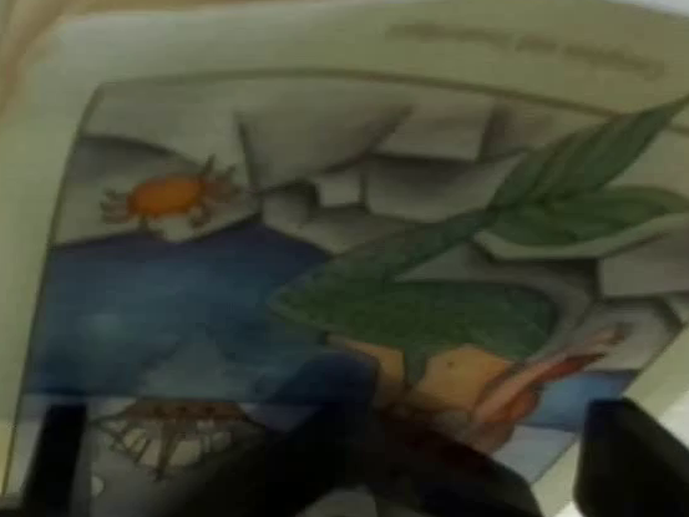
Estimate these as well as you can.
The scene depth at the surface at (675, 71) is 0.128 meters.
The surface at (77, 146) lies at roughly 0.110 meters from the camera.
The camera sees the surface at (570, 79) at a depth of 0.123 meters.
Along the camera's viewing axis, the book at (239, 40) is 0.106 meters out.
The camera sees the surface at (232, 170) at a depth of 0.118 meters.
